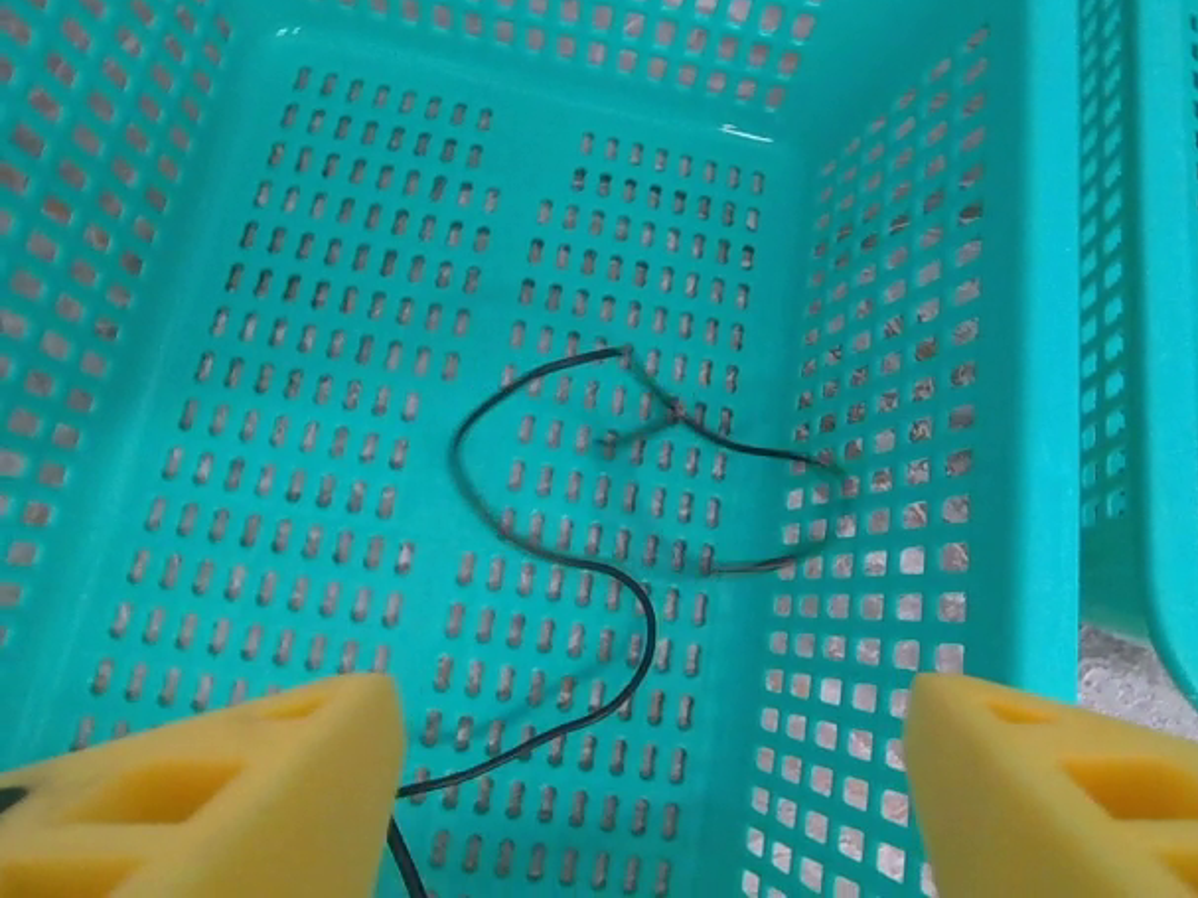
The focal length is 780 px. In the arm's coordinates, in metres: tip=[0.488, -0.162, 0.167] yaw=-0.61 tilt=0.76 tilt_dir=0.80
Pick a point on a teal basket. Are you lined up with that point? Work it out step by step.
Teal basket: pixel (322, 192)
Spot straight below the gripper: (578, 687)
Gap right in the image ≈ -0.089 m
Gap up in the image ≈ 0.154 m
Image right, in the arm's axes = (cos(yaw), sin(yaw)) = (cos(-0.61), sin(-0.61)) = (0.820, -0.573)
Image up, in the arm's axes = (-sin(yaw), cos(yaw)) = (0.573, 0.820)
Move = gap right * image right + gap up * image up = -0.089 * (0.820, -0.573) + 0.154 * (0.573, 0.820) = (0.015, 0.177) m
Goal = tip + move = (0.488, -0.162) + (0.015, 0.177) = (0.503, 0.015) m
Distance to move = sqrt(0.015^2 + 0.177^2) = 0.178 m
Lined up (within 0.02 m)? 0.178 >= 0.02, so no
